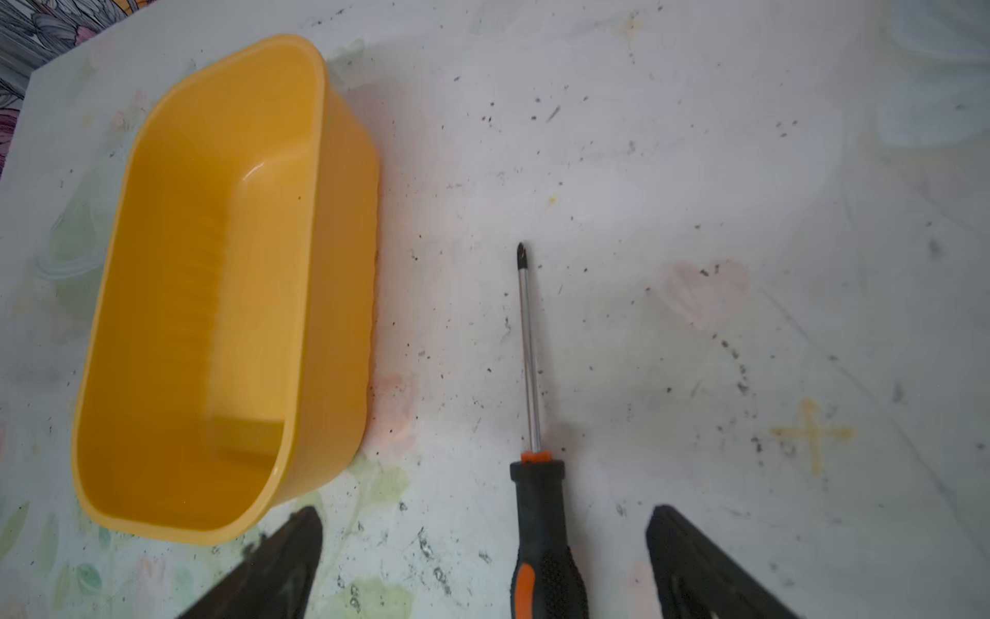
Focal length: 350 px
Looking at a transparency of this image from its reverse side, is the yellow-orange bin at (221, 409) to the right or left?

Right

Where should a text box go to avoid covering the yellow-orange bin at (221, 409), left or right?

Right

